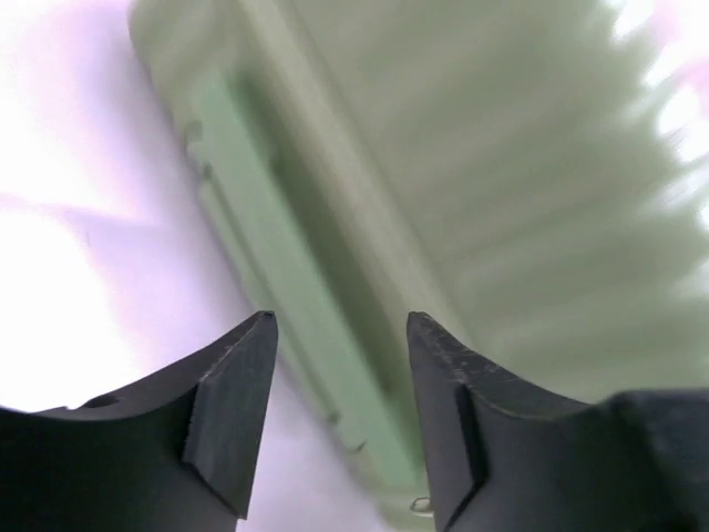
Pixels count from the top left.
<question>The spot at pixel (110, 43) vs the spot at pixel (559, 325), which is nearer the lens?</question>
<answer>Going with the spot at pixel (559, 325).</answer>
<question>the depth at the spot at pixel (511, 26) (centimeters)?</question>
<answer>Around 15.3 cm.</answer>
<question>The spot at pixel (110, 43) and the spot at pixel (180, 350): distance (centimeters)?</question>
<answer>It's about 18.8 cm.</answer>
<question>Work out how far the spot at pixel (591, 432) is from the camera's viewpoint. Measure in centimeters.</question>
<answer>Somewhere near 4.1 cm.</answer>
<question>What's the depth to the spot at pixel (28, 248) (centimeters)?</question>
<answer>About 20.0 cm from the camera.</answer>
